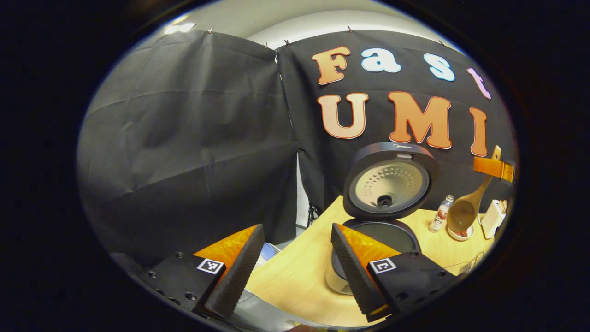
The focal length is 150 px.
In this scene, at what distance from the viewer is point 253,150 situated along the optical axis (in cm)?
76.1

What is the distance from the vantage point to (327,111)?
88.0 centimetres

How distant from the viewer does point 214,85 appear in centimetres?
53.5

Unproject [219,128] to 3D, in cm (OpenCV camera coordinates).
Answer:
(-34.5, -20.8, 58.9)

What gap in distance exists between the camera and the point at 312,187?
1.187 m

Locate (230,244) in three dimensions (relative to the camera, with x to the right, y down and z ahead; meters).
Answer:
(-0.052, 0.070, 0.096)

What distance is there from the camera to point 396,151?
0.219 metres

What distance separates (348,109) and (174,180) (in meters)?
0.961

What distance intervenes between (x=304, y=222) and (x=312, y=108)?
1207 millimetres

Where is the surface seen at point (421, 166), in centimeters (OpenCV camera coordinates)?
(25.3, -0.4, 21.2)

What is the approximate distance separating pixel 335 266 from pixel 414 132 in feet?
2.435

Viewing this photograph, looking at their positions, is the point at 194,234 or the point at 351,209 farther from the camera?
the point at 194,234

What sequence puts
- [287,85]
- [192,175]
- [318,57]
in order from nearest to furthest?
[192,175] → [318,57] → [287,85]

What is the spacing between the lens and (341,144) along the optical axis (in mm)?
887

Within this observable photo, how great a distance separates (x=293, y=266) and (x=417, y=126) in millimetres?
878

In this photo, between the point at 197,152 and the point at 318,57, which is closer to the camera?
the point at 197,152

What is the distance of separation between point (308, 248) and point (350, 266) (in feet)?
1.576

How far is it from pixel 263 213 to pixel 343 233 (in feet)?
2.969

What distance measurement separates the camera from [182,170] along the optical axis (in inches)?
17.42

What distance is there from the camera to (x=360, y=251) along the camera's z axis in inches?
3.44

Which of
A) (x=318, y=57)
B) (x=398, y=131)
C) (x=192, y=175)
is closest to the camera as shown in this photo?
(x=192, y=175)

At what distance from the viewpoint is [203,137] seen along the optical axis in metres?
0.523

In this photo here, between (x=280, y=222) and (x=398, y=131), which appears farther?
(x=280, y=222)
